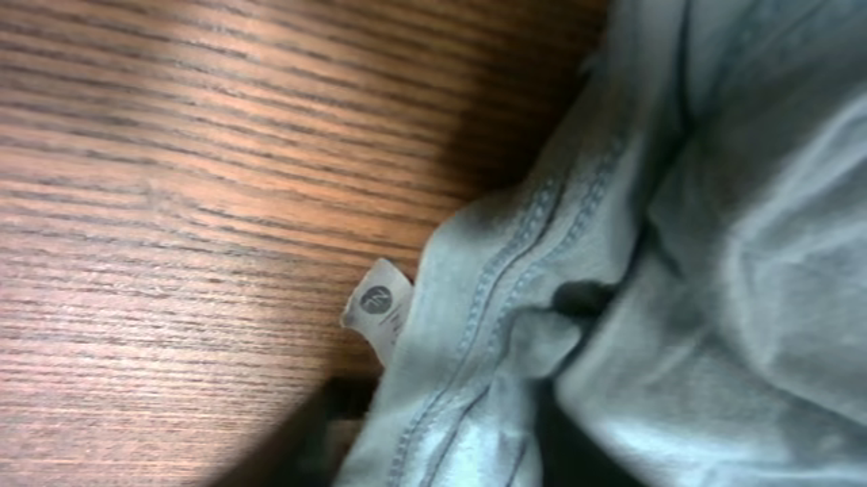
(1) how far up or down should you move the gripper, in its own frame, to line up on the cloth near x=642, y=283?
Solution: 0.026 m up
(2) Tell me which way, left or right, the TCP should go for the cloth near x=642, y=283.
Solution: Right
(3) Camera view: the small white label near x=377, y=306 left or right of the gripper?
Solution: Left
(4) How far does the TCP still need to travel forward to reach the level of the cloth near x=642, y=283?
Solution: 0.005 m
